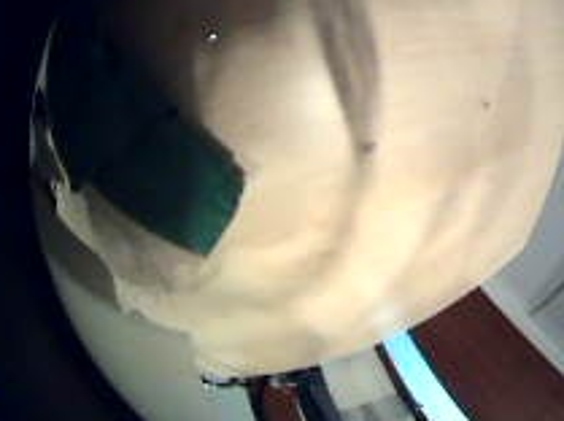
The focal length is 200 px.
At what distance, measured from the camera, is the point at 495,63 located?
0.131 feet

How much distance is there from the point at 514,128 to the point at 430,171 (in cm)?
7.3

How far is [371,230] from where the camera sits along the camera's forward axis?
0.106 meters

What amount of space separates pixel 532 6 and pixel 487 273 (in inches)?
12.58

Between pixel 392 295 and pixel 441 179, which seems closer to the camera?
pixel 441 179

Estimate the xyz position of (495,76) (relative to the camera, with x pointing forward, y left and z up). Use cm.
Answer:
(4.4, -9.7, 6.3)

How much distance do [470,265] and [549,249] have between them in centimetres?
86.0

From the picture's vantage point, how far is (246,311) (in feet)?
0.505

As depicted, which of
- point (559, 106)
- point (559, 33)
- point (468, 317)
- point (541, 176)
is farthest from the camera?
point (468, 317)

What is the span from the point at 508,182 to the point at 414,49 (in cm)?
13.7

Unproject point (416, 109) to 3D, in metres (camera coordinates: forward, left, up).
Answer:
(0.062, -0.052, 0.041)

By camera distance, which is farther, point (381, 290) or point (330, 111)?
point (381, 290)

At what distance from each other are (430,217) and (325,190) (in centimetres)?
7.2

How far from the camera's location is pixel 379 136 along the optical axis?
72 millimetres

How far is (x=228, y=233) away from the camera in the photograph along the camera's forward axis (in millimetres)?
106

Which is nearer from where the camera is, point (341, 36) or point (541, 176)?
point (341, 36)

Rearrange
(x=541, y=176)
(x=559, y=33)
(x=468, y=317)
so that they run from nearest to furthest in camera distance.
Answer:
(x=559, y=33) < (x=541, y=176) < (x=468, y=317)

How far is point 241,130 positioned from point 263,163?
1.5 cm

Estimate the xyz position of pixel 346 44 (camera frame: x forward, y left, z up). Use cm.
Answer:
(5.2, -1.6, 5.4)

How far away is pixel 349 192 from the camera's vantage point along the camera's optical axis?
9.0cm

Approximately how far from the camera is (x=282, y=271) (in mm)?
124

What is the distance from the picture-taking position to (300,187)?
8.8 cm

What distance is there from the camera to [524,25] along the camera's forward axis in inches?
0.74
